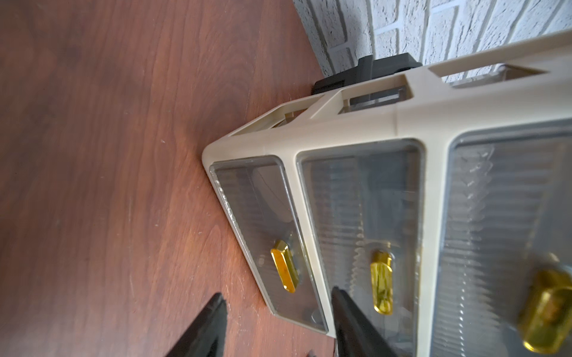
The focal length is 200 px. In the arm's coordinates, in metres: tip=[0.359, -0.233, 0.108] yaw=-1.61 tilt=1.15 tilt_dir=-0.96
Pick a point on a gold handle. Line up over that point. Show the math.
Gold handle: pixel (281, 252)
Going straight down, the gripper lands at: (165, 268)
Error right in the picture ≈ 0.058 m
Error up in the picture ≈ 0.005 m
Picture right, in the arm's axes = (cos(yaw), sin(yaw)) = (cos(-1.61), sin(-1.61)) = (-0.039, -0.999)
Picture up, in the arm's axes = (-sin(yaw), cos(yaw)) = (0.999, -0.039)
Move = error right · picture right + error up · picture up = 0.058 · (-0.039, -0.999) + 0.005 · (0.999, -0.039) = (0.003, -0.058) m
Goal = tip + move = (0.359, -0.233) + (0.003, -0.058) = (0.362, -0.291) m
Length of the move = √(0.003² + (-0.058)²) = 0.058 m
Lined up before the move (within 0.02 m)? 0.058 ≥ 0.02, so no
